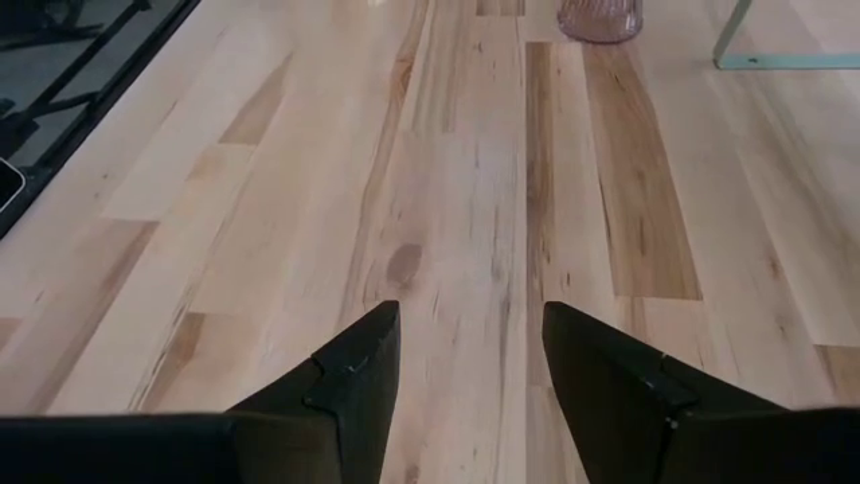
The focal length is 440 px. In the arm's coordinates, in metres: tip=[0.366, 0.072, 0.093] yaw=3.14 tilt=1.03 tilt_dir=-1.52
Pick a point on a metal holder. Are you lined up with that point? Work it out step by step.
Metal holder: pixel (727, 61)
Where the gripper would land if lowered straight down: (482, 429)
Offset right in the image ≈ 0.203 m
Offset up in the image ≈ 0.258 m
Image right, in the arm's axes = (cos(yaw), sin(yaw)) = (cos(3.14), sin(3.14)) = (-1.000, 0.002)
Image up, in the arm's axes = (-sin(yaw), cos(yaw)) = (-0.002, -1.000)
Move = offset right × image right + offset up × image up = 0.203 × (-1.000, 0.002) + 0.258 × (-0.002, -1.000) = (-0.204, -0.258) m
Goal = tip + move = (0.366, 0.072) + (-0.204, -0.258) = (0.162, -0.186) m
Distance to move = √((-0.204)² + (-0.258)²) = 0.329 m
Lined up (within 0.02 m)? 0.329 ≥ 0.02, so no
